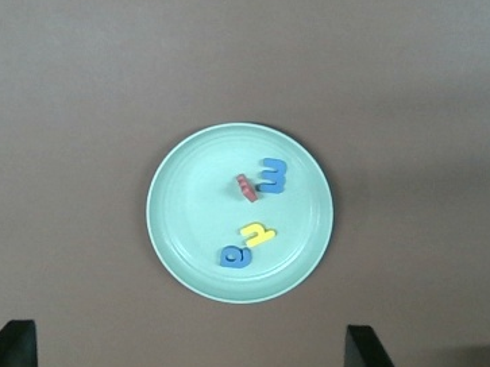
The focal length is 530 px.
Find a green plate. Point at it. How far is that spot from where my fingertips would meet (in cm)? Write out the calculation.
Where the fingertips would meet: at (192, 350), depth ≈ 16.4 cm
Green plate: at (199, 208), depth ≈ 58.6 cm
Ahead = object depth − fingertip depth = 58.6 − 16.4 = 42.2 cm
Right of the fingertips ≈ -1.9 cm
Down from the fingertips ≈ 0.0 cm
Straight-line distance = √(ahead² + right² + down²) = √(42.2² + (-1.9)² + 0.0²) = 42.2 cm
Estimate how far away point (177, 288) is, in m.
0.605
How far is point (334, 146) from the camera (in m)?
0.571
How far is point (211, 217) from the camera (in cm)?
58.7
